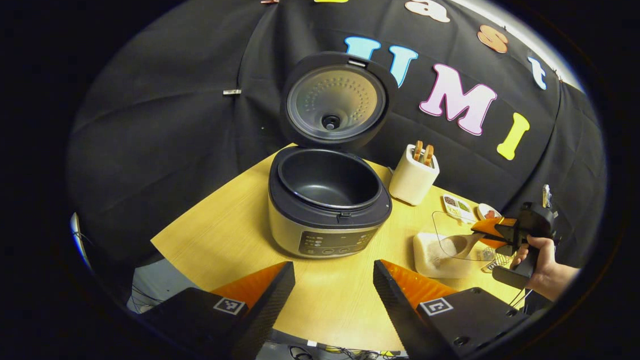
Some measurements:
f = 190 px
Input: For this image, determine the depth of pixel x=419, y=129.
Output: It's 69.5 centimetres away.
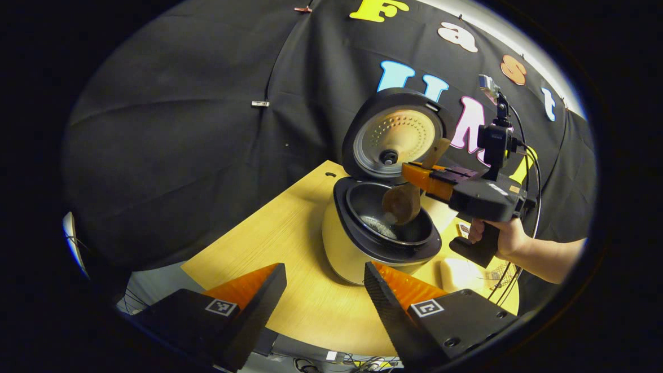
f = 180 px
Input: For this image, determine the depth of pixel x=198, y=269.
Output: It's 24.0 centimetres away.
